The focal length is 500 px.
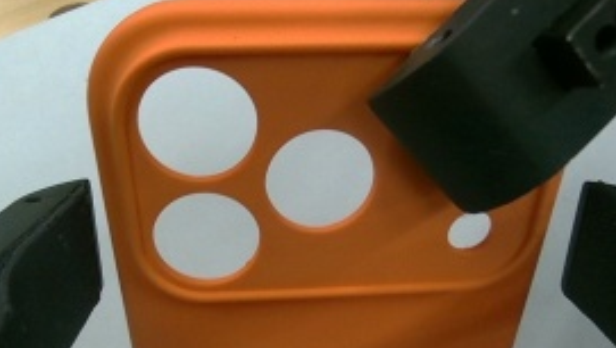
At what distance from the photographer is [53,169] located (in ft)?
0.821

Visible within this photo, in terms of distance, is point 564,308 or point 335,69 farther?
point 564,308

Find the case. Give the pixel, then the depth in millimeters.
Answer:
(333, 296), 64 millimeters

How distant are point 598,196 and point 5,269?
111 millimetres

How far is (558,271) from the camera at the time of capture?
9.61 inches

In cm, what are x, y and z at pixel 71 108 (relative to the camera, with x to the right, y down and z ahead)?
(-13.9, -3.9, 28.3)

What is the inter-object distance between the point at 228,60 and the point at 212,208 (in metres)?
0.187

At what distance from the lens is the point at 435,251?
0.065 m

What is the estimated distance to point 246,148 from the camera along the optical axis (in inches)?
10.91

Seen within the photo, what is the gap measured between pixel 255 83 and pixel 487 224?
0.222 metres

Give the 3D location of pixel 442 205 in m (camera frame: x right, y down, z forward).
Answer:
(0.017, 0.004, 0.063)

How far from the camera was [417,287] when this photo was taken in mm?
71

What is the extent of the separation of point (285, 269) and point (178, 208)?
0.193 meters

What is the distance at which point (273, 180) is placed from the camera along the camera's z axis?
264mm

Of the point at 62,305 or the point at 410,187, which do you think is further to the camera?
the point at 62,305

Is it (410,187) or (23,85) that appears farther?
(23,85)

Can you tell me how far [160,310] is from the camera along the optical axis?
0.207ft

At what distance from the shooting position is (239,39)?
0.212 ft
